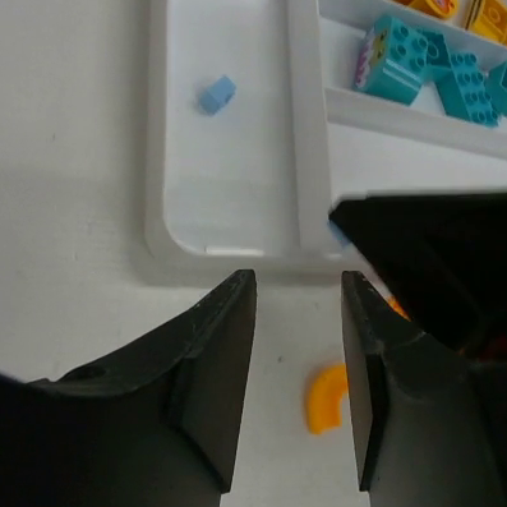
Quick one, camera's view: which side of the small blue brick at x=217, y=95 is closer to the gripper, left or right?
Answer:
Right.
If the small blue brick at x=217, y=95 were exchanged with the teal lego at x=391, y=65, would the small blue brick at x=217, y=95 have to travel leftward in the camera's view?
Answer:
No.
From the camera's view, to sweep the teal lego at x=391, y=65 away from the gripper, do you sweep to the left?
Answer:
No.
